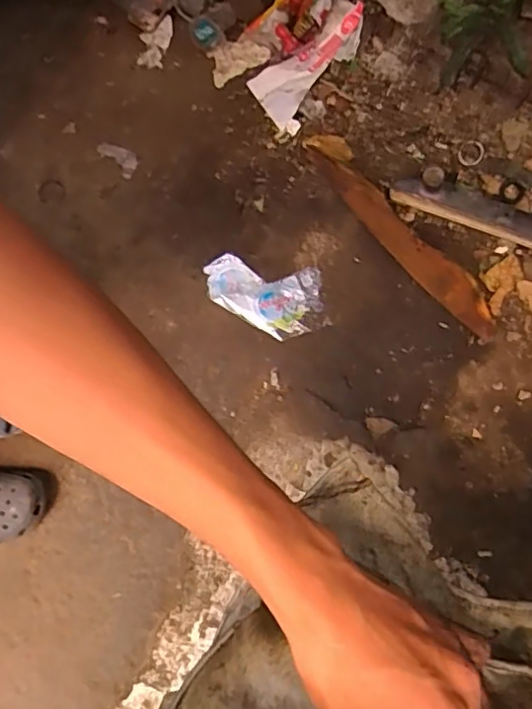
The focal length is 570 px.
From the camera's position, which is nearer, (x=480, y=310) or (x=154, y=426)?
(x=154, y=426)

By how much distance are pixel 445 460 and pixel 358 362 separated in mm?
202

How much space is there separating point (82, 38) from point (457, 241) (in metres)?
0.803

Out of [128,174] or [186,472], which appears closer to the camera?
[186,472]

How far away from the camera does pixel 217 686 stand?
31.9 cm

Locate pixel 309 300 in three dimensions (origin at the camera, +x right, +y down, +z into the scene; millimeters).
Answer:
(73, -88, 923)

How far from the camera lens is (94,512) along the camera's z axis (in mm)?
901

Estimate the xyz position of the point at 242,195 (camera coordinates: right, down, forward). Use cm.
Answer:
(-3.7, -27.3, 97.9)

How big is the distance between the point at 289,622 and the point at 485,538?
2.066 ft

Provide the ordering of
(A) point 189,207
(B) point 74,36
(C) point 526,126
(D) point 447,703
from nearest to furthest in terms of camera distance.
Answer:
(D) point 447,703
(C) point 526,126
(A) point 189,207
(B) point 74,36

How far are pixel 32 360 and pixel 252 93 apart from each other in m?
0.924

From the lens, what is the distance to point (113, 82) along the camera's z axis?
1.090 meters

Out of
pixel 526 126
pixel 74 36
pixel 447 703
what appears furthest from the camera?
pixel 74 36

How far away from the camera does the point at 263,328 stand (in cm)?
92.3

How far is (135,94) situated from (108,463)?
979 mm

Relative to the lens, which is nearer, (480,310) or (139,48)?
(480,310)

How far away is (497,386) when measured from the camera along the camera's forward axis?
859 mm

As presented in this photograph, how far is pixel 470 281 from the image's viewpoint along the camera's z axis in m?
0.869

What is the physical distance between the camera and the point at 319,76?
1010 millimetres

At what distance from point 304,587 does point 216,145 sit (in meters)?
0.906

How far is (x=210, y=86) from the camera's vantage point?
1.080 meters

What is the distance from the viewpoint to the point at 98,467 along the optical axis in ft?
0.927

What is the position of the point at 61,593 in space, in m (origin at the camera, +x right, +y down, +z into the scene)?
(-0.294, 0.349, 0.871)
